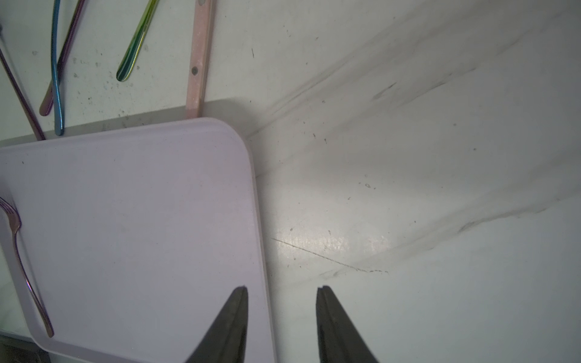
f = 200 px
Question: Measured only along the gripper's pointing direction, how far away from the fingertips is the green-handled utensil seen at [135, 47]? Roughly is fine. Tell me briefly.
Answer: Approximately 15 centimetres.

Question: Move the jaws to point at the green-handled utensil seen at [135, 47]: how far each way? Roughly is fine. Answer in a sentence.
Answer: Translate 14 centimetres left and 11 centimetres up.

